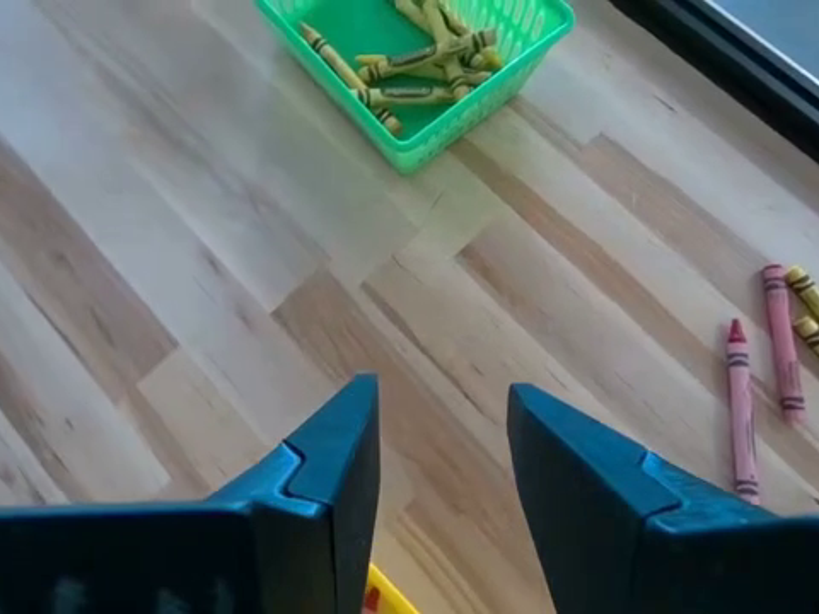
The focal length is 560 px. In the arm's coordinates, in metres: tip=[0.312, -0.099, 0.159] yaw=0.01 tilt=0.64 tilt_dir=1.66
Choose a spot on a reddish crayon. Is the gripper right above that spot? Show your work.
Reddish crayon: at (743, 435)
Going straight down, the gripper lands at: (448, 440)
Offset right in the picture ≈ 0.141 m
Offset up in the picture ≈ 0.002 m
Picture right, in the arm's axes = (cos(yaw), sin(yaw)) = (cos(0.01), sin(0.01)) = (1.000, 0.010)
Picture up, in the arm's axes = (-sin(yaw), cos(yaw)) = (-0.010, 1.000)
Move = offset right * picture right + offset up * picture up = 0.141 * (1.000, 0.010) + 0.002 * (-0.010, 1.000) = (0.141, 0.003) m
New position = tip + move = (0.312, -0.099) + (0.141, 0.003) = (0.453, -0.096) m
Length of the move = sqrt(0.141^2 + 0.003^2) = 0.141 m
Lined up (within 0.02 m)? 0.141 >= 0.02, so no
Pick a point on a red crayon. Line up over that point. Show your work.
Red crayon: at (792, 399)
Going straight down, the gripper lands at: (448, 440)
Offset right in the picture ≈ 0.167 m
Offset up in the picture ≈ 0.019 m
Picture right, in the arm's axes = (cos(yaw), sin(yaw)) = (cos(0.01), sin(0.01)) = (1.000, 0.010)
Picture up, in the arm's axes = (-sin(yaw), cos(yaw)) = (-0.010, 1.000)
Move = offset right * picture right + offset up * picture up = 0.167 * (1.000, 0.010) + 0.019 * (-0.010, 1.000) = (0.167, 0.021) m
New position = tip + move = (0.312, -0.099) + (0.167, 0.021) = (0.479, -0.078) m
Length of the move = sqrt(0.167^2 + 0.021^2) = 0.168 m
Lined up before moving (within 0.02 m)? 0.168 >= 0.02, so no
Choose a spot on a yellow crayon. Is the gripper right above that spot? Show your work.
Yellow crayon: at (799, 282)
Going straight down, the gripper lands at: (448, 440)
Offset right in the picture ≈ 0.181 m
Offset up in the picture ≈ 0.078 m
Picture right, in the arm's axes = (cos(yaw), sin(yaw)) = (cos(0.01), sin(0.01)) = (1.000, 0.010)
Picture up, in the arm's axes = (-sin(yaw), cos(yaw)) = (-0.010, 1.000)
Move = offset right * picture right + offset up * picture up = 0.181 * (1.000, 0.010) + 0.078 * (-0.010, 1.000) = (0.180, 0.080) m
New position = tip + move = (0.312, -0.099) + (0.180, 0.080) = (0.492, -0.019) m
Length of the move = sqrt(0.180^2 + 0.080^2) = 0.197 m
Lined up (within 0.02 m)? 0.197 >= 0.02, so no
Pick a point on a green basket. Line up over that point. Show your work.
Green basket: at (364, 26)
Going straight down, the gripper lands at: (448, 440)
Offset right in the picture ≈ -0.047 m
Offset up in the picture ≈ 0.239 m
Picture right, in the arm's axes = (cos(yaw), sin(yaw)) = (cos(0.01), sin(0.01)) = (1.000, 0.010)
Picture up, in the arm's axes = (-sin(yaw), cos(yaw)) = (-0.010, 1.000)
Move = offset right * picture right + offset up * picture up = -0.047 * (1.000, 0.010) + 0.239 * (-0.010, 1.000) = (-0.049, 0.239) m
New position = tip + move = (0.312, -0.099) + (-0.049, 0.239) = (0.263, 0.140) m
Length of the move = sqrt((-0.049)^2 + 0.239^2) = 0.244 m
Lined up before moving (within 0.02 m)? 0.244 >= 0.02, so no
